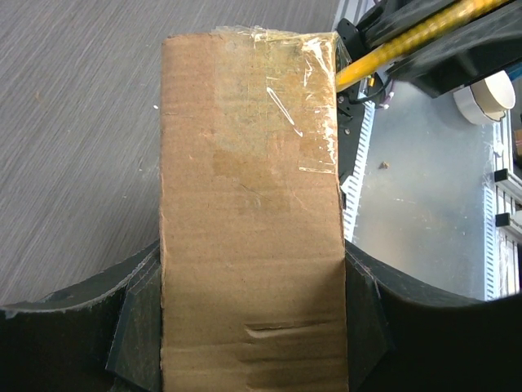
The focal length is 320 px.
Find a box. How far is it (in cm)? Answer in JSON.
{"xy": [253, 242], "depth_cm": 10.4}
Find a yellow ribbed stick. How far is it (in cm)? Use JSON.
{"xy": [461, 12], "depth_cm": 14.2}
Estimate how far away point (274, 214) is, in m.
0.106
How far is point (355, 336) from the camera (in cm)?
9.9
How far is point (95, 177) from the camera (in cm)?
32.2
